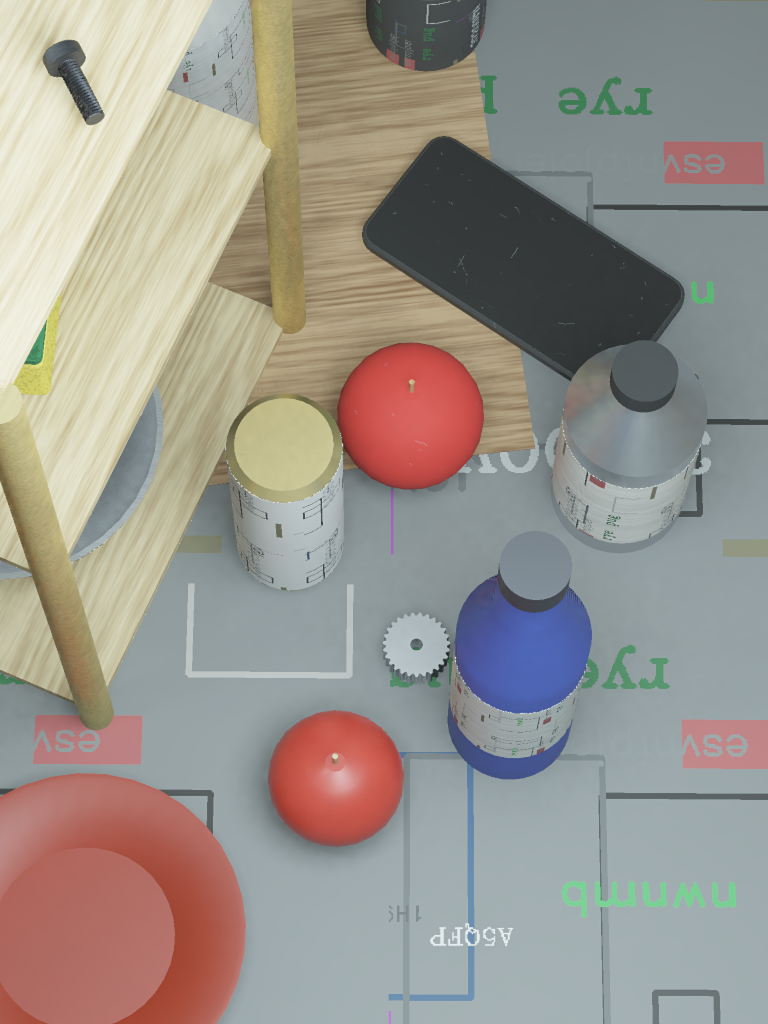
**Question:** How far is the can @ [287, 490] from where the picture was taken? Tell me briefly.
**Answer:** About 1.30 m.

**Question:** Under 0.6 m from the camera, the phone @ [518, 259]? Yes or no?
**Answer:** no

**Question:** The surface at [239, 454]: more than 0.6 m from the lens or not? Yes or no?
**Answer:** yes

**Question:** is the bottle @ [519, 661] further away than 3 m from cam
Yes or no?
**Answer:** no

**Question:** So how far is the bottle @ [519, 661] from the can @ [287, 490]? Tell me briefly.
**Answer:** Somewhere around 0.14 m.

**Question:** What's the depth to the gear @ [410, 658]? Tell me briefly.
**Answer:** Approximately 1.40 m.

**Question:** How far from the phone @ [518, 259] is the gear @ [410, 658]? Tell me briefly.
**Answer:** 0.22 m or so.

